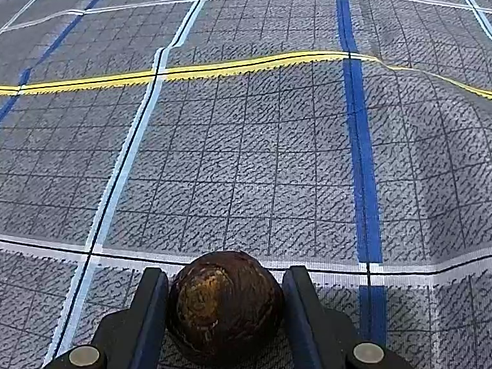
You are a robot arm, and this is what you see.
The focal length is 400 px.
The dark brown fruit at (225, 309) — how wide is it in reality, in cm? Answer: approx. 3.4 cm
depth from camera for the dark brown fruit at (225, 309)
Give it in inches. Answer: approx. 4.0 in
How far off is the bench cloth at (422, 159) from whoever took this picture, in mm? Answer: approx. 143 mm
